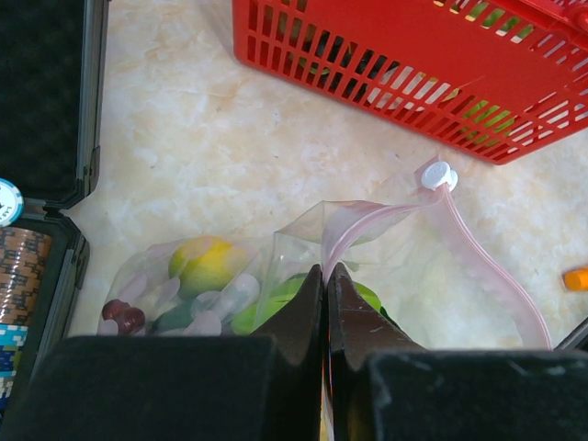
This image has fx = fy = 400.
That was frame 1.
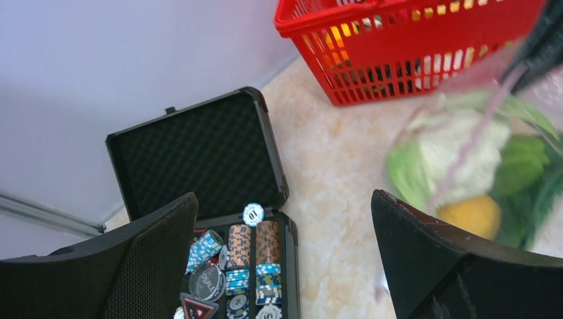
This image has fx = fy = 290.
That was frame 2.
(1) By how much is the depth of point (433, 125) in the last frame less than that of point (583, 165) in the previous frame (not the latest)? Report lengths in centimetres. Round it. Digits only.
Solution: 34
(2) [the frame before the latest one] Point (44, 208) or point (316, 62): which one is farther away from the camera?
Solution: point (316, 62)
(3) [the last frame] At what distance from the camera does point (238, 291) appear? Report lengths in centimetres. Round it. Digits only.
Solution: 43
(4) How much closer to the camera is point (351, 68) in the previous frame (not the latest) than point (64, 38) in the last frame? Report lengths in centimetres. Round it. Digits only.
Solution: 8
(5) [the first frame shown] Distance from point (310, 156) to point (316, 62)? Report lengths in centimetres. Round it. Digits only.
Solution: 10
